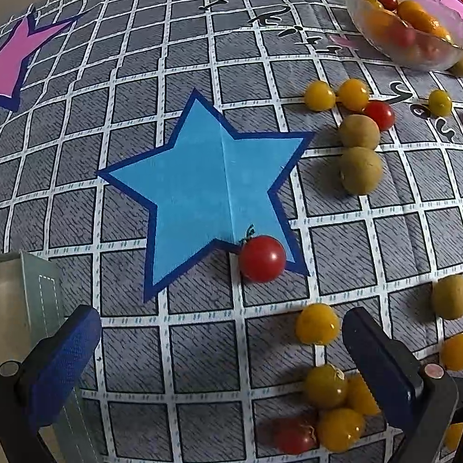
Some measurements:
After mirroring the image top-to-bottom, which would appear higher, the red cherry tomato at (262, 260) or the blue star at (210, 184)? The red cherry tomato
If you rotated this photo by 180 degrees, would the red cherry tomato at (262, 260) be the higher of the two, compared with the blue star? Yes
